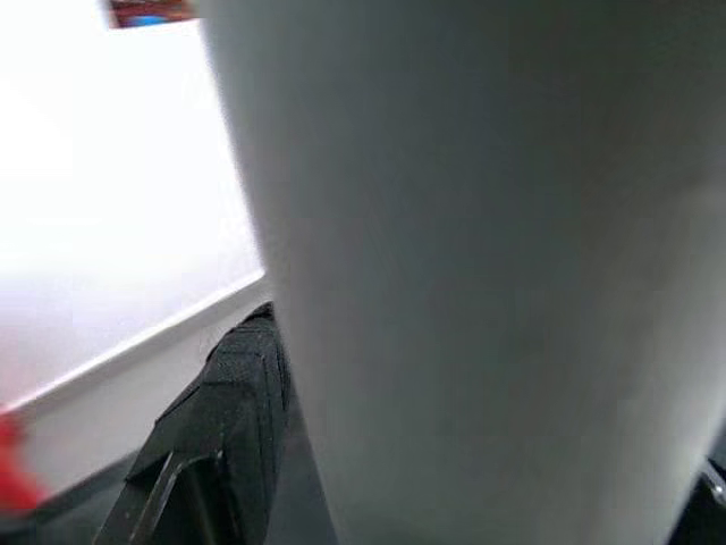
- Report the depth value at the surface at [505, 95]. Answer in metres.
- 0.037 metres
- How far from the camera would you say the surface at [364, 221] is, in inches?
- 1.8 inches
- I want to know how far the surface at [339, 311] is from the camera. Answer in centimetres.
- 5.2 centimetres
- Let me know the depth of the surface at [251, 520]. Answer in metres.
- 0.067 metres
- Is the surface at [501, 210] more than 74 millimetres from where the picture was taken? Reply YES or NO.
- NO
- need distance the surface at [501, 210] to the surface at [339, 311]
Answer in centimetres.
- 2.1 centimetres
